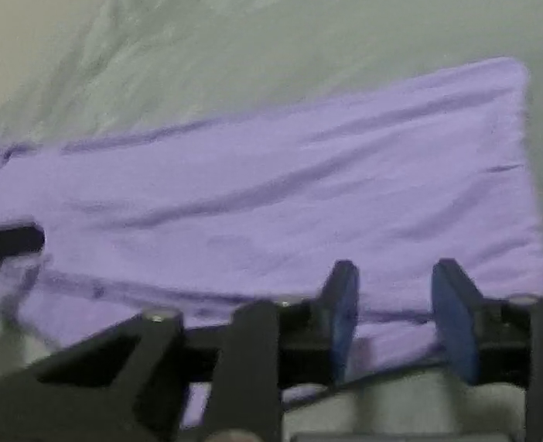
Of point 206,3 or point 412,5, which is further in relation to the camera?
point 206,3

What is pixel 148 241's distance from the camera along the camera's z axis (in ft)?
0.922

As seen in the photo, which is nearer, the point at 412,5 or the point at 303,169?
the point at 303,169

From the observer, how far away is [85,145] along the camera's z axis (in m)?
0.388

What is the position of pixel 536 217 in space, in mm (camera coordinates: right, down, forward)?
(90, 0, 182)

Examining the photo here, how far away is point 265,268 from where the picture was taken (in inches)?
9.18

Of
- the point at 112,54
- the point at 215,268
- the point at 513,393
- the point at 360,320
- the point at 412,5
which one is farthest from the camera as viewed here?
the point at 112,54

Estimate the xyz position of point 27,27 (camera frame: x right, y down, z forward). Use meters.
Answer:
(-0.605, -0.428, 1.241)

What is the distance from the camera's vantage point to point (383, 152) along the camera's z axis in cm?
24.6

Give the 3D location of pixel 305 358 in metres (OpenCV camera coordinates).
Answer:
(0.005, 0.023, 0.094)

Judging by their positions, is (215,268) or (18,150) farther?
(18,150)

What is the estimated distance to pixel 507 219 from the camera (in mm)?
188

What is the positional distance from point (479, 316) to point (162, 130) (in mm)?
289

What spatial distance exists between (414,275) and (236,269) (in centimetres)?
7.7

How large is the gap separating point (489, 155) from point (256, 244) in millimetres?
102

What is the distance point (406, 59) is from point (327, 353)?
0.260m

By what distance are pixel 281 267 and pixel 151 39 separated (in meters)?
0.366

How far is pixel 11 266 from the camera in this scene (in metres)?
0.328

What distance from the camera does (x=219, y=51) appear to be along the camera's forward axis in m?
0.436

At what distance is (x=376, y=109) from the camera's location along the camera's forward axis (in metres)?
0.268

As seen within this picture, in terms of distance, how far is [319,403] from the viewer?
0.612 feet

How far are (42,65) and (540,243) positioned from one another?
57.2cm

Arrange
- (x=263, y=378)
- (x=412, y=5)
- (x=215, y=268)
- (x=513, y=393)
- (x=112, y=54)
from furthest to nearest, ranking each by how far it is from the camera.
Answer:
(x=112, y=54) > (x=412, y=5) > (x=215, y=268) > (x=513, y=393) > (x=263, y=378)
